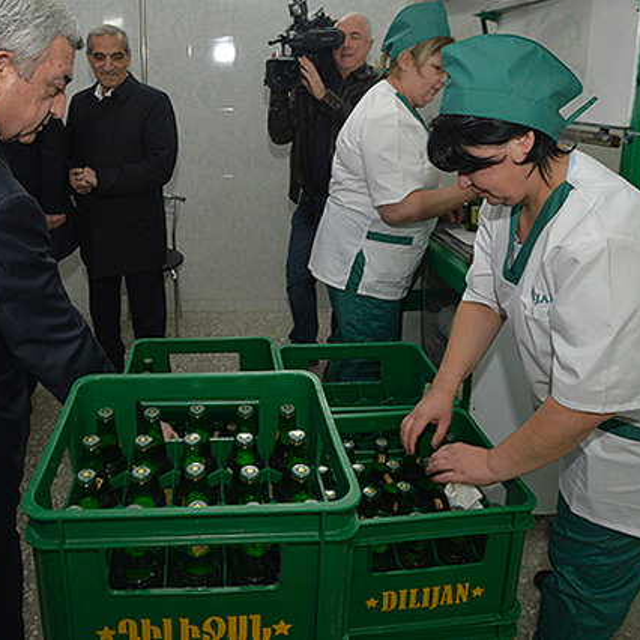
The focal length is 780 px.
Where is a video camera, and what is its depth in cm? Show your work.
Position in the image: (301, 45)
Edges: (271, 87), (323, 12)
Apparent span = √((323 − 271)² + (87 − 12)²) = 91 px
Real span ≈ 34.5 cm
Depth = focal length × real span / apparent span = 780 × 34.5 / 91 = 295.7 cm
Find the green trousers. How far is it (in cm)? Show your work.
Position in the image: (361, 325)
Edges: (356, 380), (362, 254)
Apparent span = √((362 − 356)² + (380 − 254)²) = 126 px
Real span ≈ 38.6 cm
Depth = focal length × real span / apparent span = 780 × 38.6 / 126 = 239.0 cm
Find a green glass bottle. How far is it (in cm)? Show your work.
Position in the image: (138, 558)
Edges: (134, 589), (144, 466)
Apparent span = √((144 − 134)² + (589 − 466)²) = 123 px
Real span ≈ 19.9 cm
Depth = focal length × real span / apparent span = 780 × 19.9 / 123 = 126.2 cm
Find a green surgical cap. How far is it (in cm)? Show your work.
Position in the image: (508, 81)
Edges: (442, 62), (591, 102)
Apparent span = √((591 − 442)² + (102 − 62)²) = 154 px
Real span ≈ 25.1 cm
Depth = focal length × real span / apparent span = 780 × 25.1 / 154 = 127.1 cm
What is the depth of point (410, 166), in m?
2.115
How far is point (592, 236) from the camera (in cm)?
123.7
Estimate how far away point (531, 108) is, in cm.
126.2
